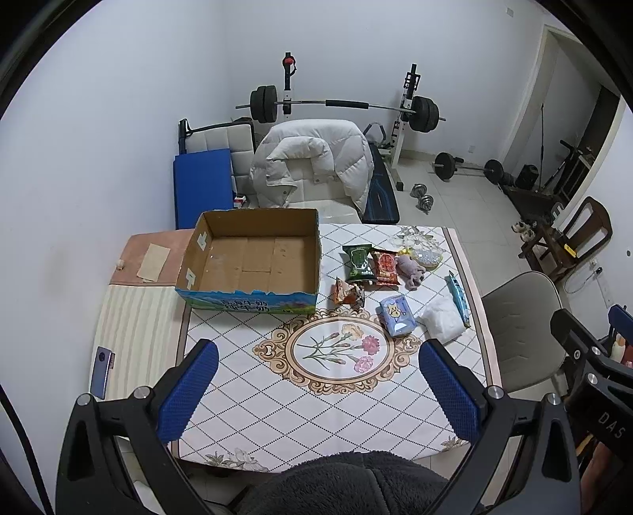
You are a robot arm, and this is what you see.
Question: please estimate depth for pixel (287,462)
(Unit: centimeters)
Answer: 39.0 centimetres

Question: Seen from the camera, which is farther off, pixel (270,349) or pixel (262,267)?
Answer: Pixel (262,267)

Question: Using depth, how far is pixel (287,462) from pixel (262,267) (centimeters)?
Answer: 49.0 centimetres

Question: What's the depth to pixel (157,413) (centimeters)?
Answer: 6.2 centimetres

